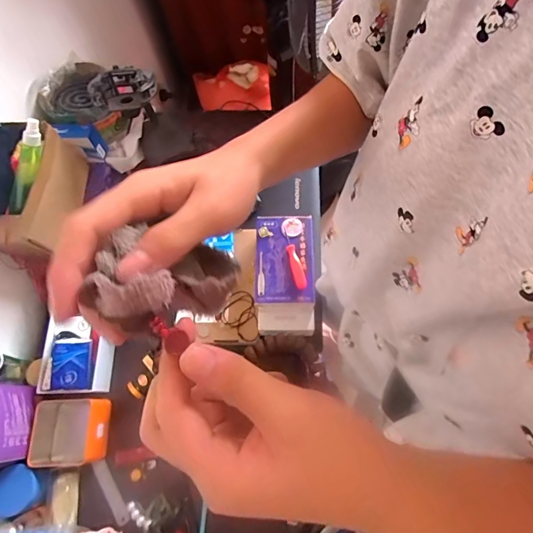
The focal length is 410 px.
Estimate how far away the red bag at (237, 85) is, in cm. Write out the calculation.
Endpoints: (195, 90), (270, 84)
Physical span: about 22.9 cm
Span in the image = sqrt((270 - 195)^2 + (90 - 84)^2) = 75 px
Depth = focal length * physical span / span in the image = 410 * 22.9 / 75 = 125.2 cm
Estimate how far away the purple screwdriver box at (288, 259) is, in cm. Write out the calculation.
Endpoints: (284, 216), (284, 303)
Physical span: about 13.8 cm
Span in the image = 303 - 216 = 87 px
Depth = focal length * physical span / span in the image = 410 * 13.8 / 87 = 65.0 cm
